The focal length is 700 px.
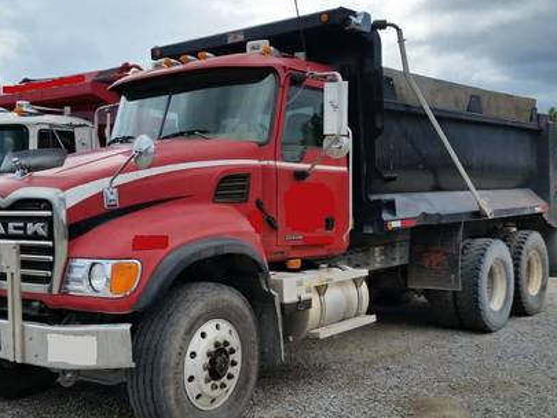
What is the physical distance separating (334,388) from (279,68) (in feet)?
8.42

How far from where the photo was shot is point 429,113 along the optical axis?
6.94 metres

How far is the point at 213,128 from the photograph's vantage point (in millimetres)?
5182

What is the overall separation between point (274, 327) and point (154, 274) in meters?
1.28

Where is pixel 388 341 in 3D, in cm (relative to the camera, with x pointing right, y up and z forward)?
(116, -140, 741)

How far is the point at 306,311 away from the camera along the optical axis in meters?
5.49

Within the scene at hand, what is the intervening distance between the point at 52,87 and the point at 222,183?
4539 millimetres

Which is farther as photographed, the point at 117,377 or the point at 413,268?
the point at 413,268

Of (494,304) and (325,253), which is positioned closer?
(325,253)

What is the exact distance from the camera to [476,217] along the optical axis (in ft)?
26.0

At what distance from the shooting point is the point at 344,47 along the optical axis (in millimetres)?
6275

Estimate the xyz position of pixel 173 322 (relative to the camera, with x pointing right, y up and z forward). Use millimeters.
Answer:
(-626, -680, 4152)

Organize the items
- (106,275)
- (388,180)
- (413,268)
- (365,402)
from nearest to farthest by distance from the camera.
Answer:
(106,275)
(365,402)
(388,180)
(413,268)

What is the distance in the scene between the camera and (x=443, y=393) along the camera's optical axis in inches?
216

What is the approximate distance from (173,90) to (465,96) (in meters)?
3.87

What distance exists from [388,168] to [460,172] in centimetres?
145

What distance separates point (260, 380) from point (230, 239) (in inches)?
70.1

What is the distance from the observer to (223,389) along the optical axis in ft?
14.8

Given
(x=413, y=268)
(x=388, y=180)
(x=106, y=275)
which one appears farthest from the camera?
(x=413, y=268)

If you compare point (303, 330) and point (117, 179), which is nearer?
point (117, 179)

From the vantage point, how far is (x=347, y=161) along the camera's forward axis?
608 cm

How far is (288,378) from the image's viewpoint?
5914 mm

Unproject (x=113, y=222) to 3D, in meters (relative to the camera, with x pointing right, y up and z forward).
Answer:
(-1.02, -0.08, 4.29)
